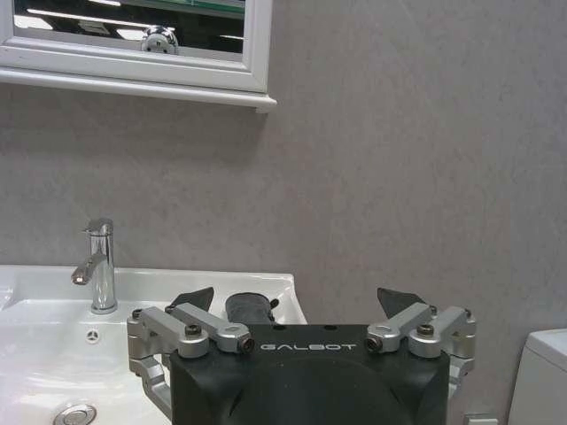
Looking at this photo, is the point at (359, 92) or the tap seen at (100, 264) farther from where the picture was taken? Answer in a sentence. Of the point at (359, 92) and the tap seen at (100, 264), the more distant from the viewpoint is the point at (359, 92).
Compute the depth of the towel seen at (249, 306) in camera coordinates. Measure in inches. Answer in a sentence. By my estimate, the towel seen at (249, 306) is 26.3 inches from the camera.
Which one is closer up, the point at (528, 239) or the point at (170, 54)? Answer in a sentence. For the point at (528, 239) versus the point at (170, 54), closer to the camera is the point at (170, 54).
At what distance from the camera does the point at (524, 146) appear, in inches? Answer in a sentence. From the viewpoint of this photo, the point at (524, 146) is 34.2 inches away.
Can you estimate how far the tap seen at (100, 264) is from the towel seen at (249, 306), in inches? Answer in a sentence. distance from the towel seen at (249, 306) to the tap seen at (100, 264) is roughly 12.0 inches
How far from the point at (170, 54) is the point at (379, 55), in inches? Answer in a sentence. Measured in 3D, the distance from the point at (379, 55) to the point at (170, 54) is 17.9 inches.
